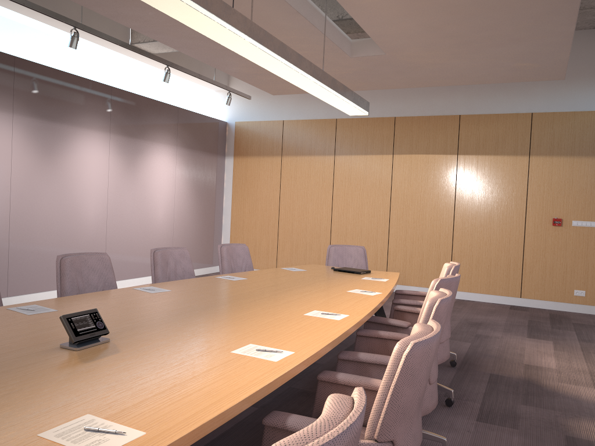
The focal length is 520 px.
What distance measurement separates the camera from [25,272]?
6.48 metres

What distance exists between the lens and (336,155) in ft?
30.9

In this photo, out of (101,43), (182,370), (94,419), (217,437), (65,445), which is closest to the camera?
(65,445)

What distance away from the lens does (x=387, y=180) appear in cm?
902

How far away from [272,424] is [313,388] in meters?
2.20

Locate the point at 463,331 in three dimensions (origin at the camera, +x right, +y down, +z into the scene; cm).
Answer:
(200, 130, 619)

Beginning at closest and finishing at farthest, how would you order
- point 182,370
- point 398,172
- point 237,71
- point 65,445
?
point 65,445, point 182,370, point 237,71, point 398,172

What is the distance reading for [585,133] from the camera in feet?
25.4

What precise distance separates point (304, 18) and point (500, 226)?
517 cm

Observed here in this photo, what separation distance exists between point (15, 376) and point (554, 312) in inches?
304

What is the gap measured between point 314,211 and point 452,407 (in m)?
6.14

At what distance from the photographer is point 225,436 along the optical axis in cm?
309

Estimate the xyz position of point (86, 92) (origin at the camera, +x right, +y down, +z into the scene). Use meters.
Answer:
(-2.94, -1.83, 7.18)

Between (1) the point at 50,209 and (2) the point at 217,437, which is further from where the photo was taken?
(1) the point at 50,209

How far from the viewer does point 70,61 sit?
287 inches

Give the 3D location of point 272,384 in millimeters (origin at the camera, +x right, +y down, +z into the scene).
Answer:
(-93, 594, 1893)

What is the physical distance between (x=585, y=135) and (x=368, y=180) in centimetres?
342

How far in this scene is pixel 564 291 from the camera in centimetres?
787

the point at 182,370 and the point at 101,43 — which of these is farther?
the point at 101,43

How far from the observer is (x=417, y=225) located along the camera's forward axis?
880 cm

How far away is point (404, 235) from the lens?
8.90m

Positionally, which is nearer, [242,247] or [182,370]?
[182,370]

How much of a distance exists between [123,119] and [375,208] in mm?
4426
